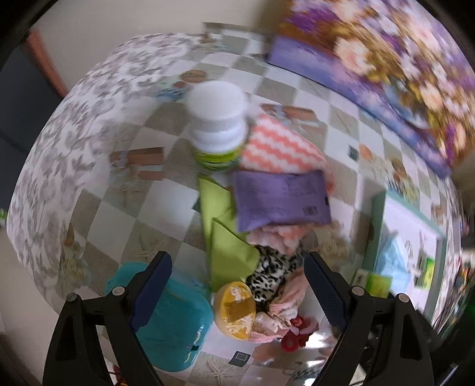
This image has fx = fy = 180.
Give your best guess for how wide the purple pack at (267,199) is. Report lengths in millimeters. 53 millimeters
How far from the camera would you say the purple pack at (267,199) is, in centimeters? 17.6 centimeters
